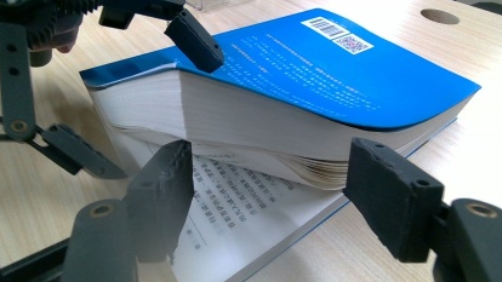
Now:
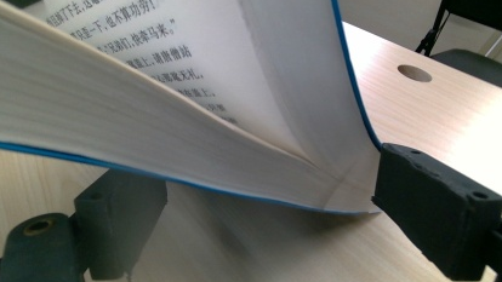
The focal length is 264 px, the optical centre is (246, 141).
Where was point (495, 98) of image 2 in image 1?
out of view
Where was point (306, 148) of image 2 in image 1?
moved
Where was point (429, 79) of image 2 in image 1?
[457, 21]
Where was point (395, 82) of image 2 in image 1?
[420, 27]
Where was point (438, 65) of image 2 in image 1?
[467, 8]
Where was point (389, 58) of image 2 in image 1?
[412, 4]
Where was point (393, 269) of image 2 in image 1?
hidden
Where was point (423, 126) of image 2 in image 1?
[452, 66]
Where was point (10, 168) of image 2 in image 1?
hidden
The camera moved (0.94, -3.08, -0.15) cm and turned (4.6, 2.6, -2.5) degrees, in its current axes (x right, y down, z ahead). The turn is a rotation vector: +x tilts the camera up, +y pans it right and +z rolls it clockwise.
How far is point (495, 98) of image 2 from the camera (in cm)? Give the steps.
In image 1: out of view, so can't triangulate
Depth ≈ 36.9 cm
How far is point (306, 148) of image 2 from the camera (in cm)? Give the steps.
In image 1: it moved, so can't triangulate
Depth ≈ 11.2 cm
